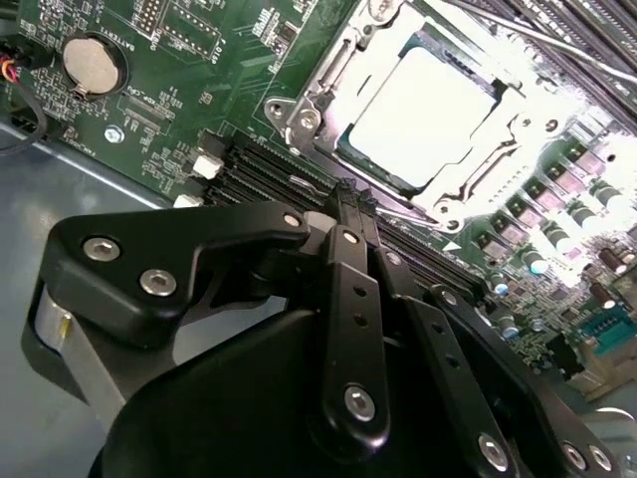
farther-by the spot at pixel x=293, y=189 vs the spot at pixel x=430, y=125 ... 2.4 cm
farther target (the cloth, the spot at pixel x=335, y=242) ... Not in the image
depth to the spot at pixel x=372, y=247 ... 12.6 cm
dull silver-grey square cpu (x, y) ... x=423, y=110
